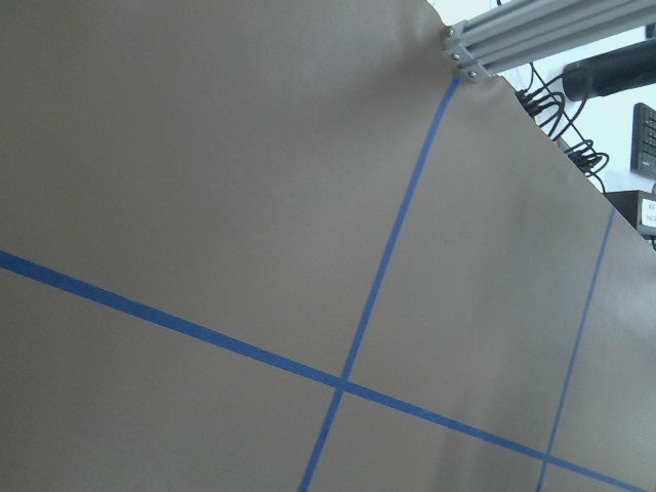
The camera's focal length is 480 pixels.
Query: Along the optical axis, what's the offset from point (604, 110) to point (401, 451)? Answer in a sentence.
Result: That's about -42.3 cm.
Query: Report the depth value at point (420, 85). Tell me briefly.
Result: Somewhere near 50.5 cm.
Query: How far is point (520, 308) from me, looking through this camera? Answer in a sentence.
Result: Point (520, 308) sits about 61.4 cm away.
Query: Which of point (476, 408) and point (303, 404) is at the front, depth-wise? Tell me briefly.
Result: Point (303, 404), it seems.
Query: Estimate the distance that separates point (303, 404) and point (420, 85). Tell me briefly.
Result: Best guess: 34.5 cm.
